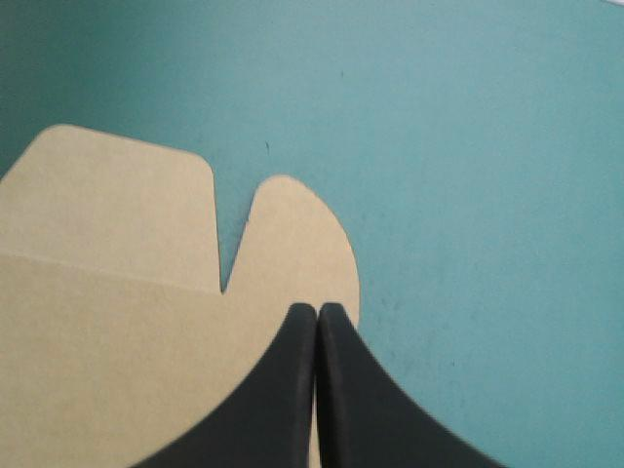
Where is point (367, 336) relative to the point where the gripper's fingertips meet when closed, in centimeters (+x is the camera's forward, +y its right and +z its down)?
(23.4, 4.0, 6.0)

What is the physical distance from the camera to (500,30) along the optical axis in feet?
1.40

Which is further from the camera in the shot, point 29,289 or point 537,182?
point 537,182

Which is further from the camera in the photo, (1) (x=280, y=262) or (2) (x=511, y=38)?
(2) (x=511, y=38)

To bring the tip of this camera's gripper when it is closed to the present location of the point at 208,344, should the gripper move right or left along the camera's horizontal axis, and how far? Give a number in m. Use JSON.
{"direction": "left", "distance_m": 0.070}

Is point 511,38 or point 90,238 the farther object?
point 511,38

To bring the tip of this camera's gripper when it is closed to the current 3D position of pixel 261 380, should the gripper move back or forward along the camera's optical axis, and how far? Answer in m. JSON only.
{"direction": "back", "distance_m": 0.039}

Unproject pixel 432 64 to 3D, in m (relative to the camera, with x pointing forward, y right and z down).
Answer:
(0.409, 0.103, -0.124)

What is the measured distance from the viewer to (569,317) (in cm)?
38.4

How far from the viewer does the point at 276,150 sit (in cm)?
37.3

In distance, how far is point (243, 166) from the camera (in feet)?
1.20

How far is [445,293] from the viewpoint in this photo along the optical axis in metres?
0.37

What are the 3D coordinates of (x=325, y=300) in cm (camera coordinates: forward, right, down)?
(35.4, 1.0, 6.6)

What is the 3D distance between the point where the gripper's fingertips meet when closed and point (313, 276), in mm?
236

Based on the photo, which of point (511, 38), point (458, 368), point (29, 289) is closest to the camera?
point (29, 289)

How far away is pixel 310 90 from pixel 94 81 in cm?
16.3

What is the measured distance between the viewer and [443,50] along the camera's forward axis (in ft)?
1.36

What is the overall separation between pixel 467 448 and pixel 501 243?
13.72 inches

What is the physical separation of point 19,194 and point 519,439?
39.7cm

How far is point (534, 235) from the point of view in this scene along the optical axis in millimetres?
393

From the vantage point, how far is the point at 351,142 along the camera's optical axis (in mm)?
384

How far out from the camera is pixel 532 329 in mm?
377

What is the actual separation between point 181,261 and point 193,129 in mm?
101

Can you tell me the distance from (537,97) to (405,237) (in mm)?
176

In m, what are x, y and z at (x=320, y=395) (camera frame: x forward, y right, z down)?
(0.101, 0.002, 0.038)

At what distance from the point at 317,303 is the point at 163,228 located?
0.404 feet

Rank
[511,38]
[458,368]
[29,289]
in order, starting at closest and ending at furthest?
[29,289], [458,368], [511,38]
